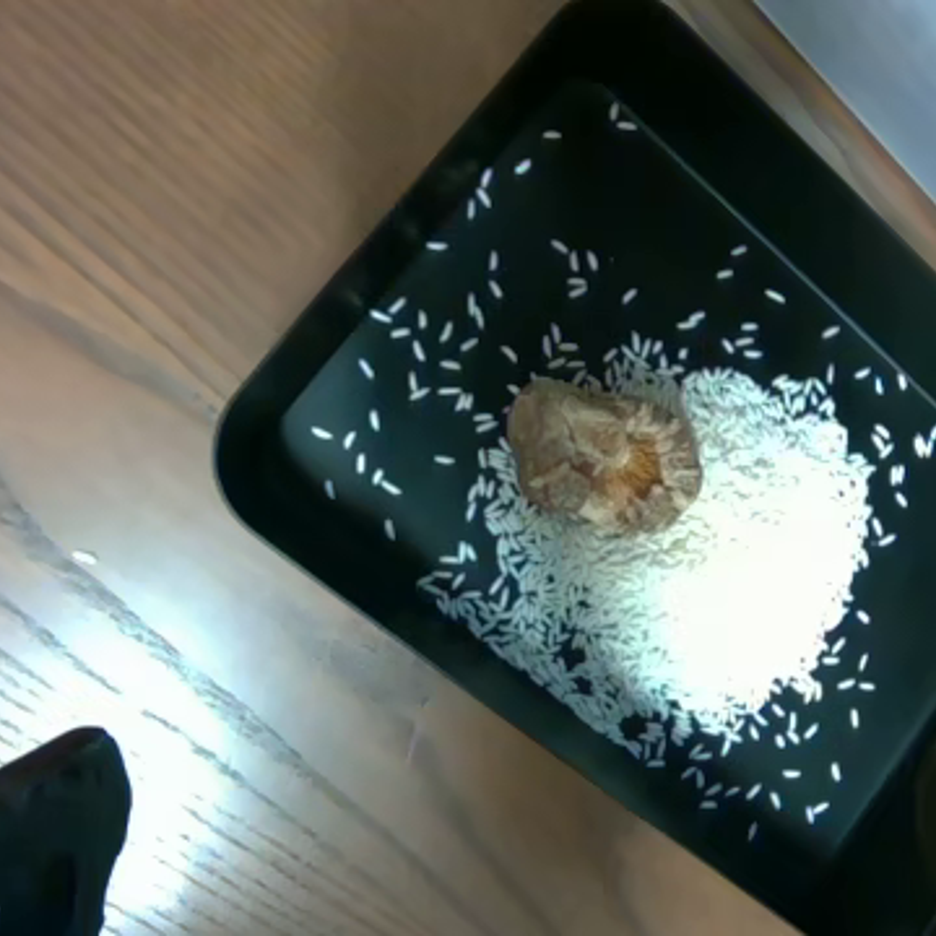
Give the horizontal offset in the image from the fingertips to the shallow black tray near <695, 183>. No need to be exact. 6 centimeters to the right
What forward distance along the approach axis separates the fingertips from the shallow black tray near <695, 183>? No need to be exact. 22 centimeters
